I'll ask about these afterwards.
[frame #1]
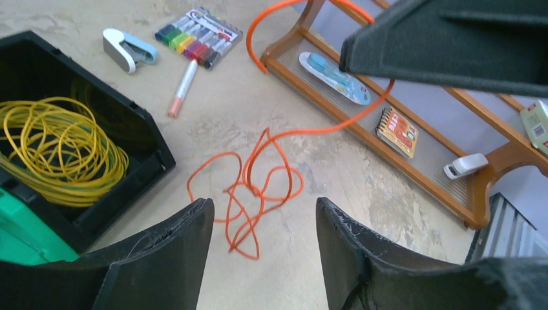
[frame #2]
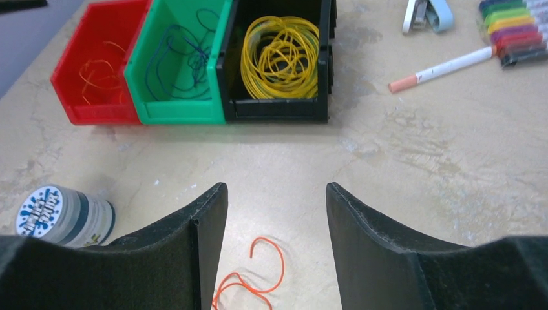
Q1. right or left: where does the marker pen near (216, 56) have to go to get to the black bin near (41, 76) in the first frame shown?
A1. left

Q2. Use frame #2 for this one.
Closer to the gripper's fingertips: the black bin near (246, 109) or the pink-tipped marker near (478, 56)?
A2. the black bin

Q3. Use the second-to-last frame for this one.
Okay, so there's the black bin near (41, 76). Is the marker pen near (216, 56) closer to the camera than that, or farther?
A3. farther

